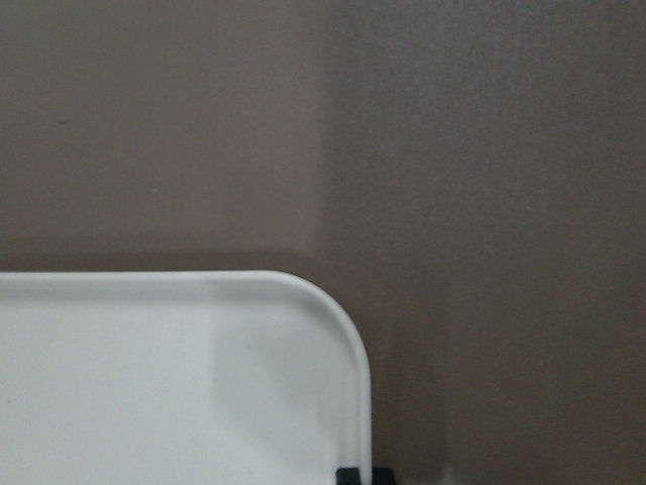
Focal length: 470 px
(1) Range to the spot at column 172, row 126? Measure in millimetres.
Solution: It's roughly 179 millimetres from the lens.
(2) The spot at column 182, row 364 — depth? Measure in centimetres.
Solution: Depth: 17 centimetres.
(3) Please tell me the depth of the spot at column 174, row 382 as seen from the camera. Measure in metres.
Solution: 0.17 metres.
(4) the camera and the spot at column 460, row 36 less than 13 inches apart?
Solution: Yep
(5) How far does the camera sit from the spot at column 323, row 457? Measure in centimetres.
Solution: That's 16 centimetres.
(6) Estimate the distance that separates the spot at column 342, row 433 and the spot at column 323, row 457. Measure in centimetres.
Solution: It's about 1 centimetre.
